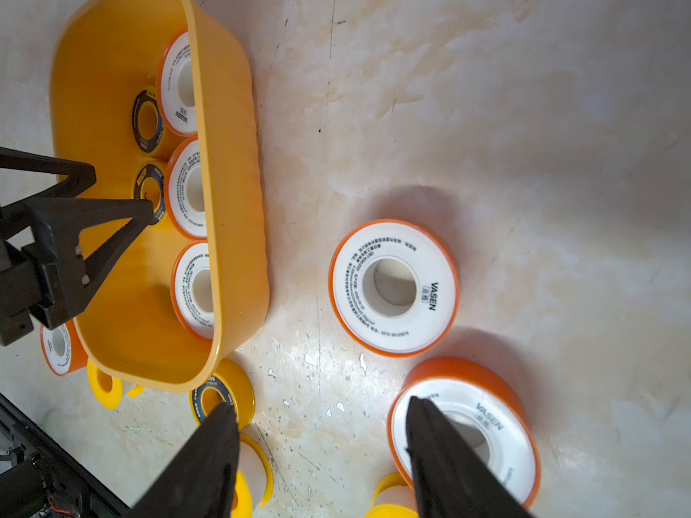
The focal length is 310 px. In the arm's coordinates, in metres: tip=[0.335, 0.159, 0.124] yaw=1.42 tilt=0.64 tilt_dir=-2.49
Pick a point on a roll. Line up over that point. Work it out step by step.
Roll: pixel (394, 273)
Where the gripper would land: (400, 333)
Offset right in the picture ≈ -0.009 m
Offset up in the picture ≈ 0.028 m
Picture right, in the arm's axes = (cos(yaw), sin(yaw)) = (cos(1.42), sin(1.42)) = (0.150, 0.989)
Picture up, in the arm's axes = (-sin(yaw), cos(yaw)) = (-0.989, 0.150)
Move = offset right × picture right + offset up × picture up = -0.009 × (0.150, 0.989) + 0.028 × (-0.989, 0.150) = (-0.029, -0.005) m
New position = tip + move = (0.335, 0.159) + (-0.029, -0.005) = (0.306, 0.154) m
Distance to move = √((-0.029)² + (-0.005)²) = 0.029 m
Already lined up (within 0.02 m)? 0.029 ≥ 0.02, so no
